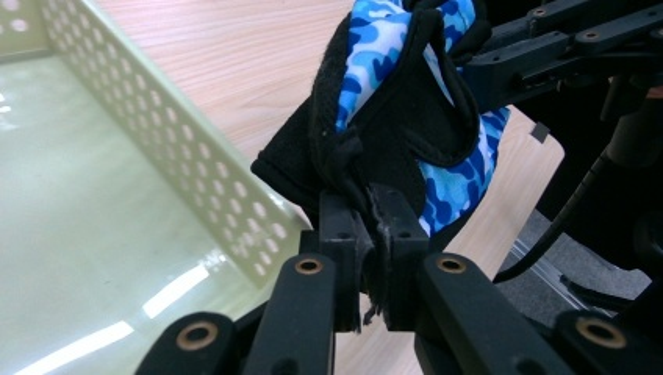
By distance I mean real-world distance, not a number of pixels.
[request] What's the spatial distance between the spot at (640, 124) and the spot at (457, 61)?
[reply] 4.9 inches
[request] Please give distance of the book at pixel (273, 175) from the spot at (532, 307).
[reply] This image doesn't seem to have a book in it.
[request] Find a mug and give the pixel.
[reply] I can't tell, because I don't see any mug.
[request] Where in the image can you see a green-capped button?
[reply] I don't see a green-capped button.
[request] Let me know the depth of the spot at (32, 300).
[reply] 6.9 inches
